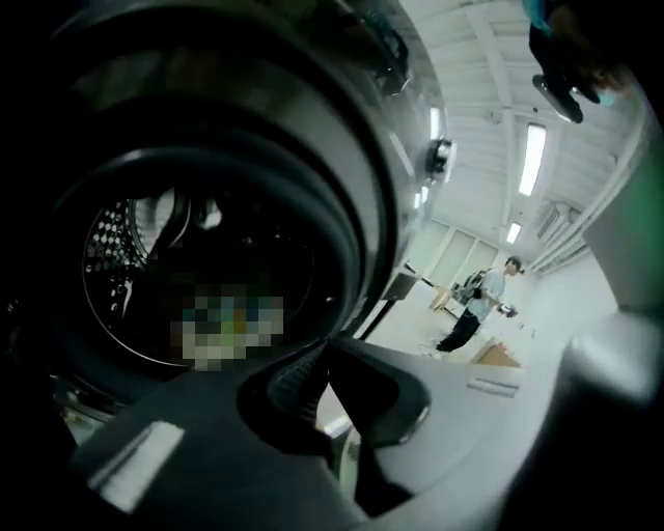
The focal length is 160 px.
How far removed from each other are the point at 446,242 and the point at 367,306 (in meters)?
5.78

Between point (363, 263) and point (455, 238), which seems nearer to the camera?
point (363, 263)

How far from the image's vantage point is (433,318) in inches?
113.80

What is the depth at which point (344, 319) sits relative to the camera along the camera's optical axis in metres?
0.26

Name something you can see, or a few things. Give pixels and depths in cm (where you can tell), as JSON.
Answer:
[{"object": "person", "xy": [477, 307]}, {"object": "washing machine", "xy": [342, 187], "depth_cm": 11.1}]

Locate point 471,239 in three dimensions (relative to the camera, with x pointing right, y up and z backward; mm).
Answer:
(4542, 774, -3902)

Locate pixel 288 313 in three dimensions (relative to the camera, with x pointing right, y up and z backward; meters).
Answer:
(-0.082, -0.106, -0.316)

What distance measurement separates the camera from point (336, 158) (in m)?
0.09

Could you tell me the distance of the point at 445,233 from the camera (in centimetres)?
453.9

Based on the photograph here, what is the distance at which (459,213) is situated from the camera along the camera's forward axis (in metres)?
3.68

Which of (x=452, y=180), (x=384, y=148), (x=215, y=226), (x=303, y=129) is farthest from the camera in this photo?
(x=452, y=180)

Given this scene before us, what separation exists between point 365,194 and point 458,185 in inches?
163.70

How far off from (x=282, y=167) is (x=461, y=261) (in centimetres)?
578.6

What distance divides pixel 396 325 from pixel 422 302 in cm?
91.1

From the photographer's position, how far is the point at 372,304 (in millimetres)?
275

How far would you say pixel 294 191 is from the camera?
0.10 m

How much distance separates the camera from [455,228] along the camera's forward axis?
428.8 centimetres

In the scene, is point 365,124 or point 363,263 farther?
point 363,263
